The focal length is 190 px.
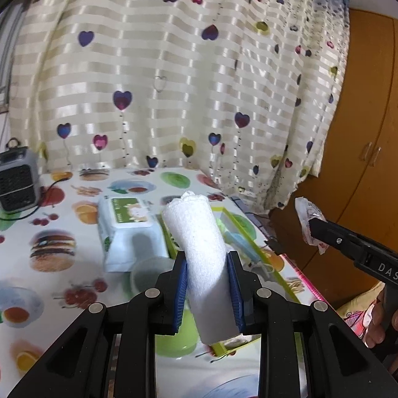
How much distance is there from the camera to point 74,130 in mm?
428

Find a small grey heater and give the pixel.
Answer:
(15, 182)

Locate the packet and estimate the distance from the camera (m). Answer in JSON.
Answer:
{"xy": [306, 211], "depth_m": 0.163}

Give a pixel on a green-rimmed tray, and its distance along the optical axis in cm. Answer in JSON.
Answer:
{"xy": [239, 238], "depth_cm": 35.1}

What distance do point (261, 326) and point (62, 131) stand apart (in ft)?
1.935

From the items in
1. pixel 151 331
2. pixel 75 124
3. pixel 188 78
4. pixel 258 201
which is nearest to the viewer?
pixel 151 331

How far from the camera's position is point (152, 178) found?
1.786 feet

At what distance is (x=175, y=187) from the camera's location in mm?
527

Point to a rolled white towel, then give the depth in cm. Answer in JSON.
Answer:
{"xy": [199, 242], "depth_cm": 11.3}

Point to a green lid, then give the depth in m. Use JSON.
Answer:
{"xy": [179, 344], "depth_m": 0.141}

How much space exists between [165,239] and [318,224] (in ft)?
0.791

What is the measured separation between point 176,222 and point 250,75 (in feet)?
2.323

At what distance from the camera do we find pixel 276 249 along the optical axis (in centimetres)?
39.4

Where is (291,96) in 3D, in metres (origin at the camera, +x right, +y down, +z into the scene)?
(0.406, -0.465, 0.680)

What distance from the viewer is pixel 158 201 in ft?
1.470

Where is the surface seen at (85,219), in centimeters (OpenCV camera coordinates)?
(-22.8, 3.9, 32.7)

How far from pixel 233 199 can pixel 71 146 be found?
674mm

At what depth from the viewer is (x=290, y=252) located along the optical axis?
1023mm

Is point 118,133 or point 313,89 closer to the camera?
point 118,133

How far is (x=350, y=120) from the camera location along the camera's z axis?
0.648 metres

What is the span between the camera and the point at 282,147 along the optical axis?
847 millimetres

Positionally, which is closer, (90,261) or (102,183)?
(90,261)
